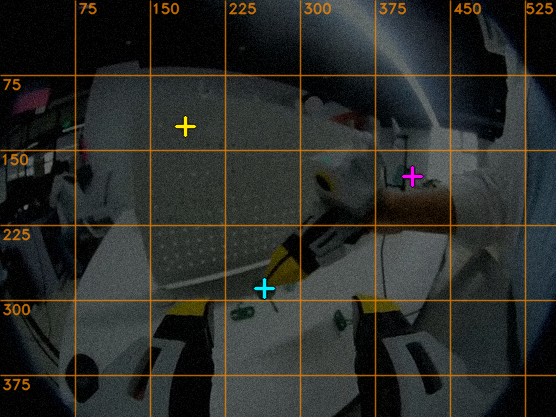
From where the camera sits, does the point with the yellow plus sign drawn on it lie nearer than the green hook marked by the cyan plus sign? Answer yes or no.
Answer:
no
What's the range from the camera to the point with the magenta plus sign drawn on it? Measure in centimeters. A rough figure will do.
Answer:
430 cm
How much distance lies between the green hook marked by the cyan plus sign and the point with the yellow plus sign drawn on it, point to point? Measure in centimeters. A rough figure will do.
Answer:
29 cm
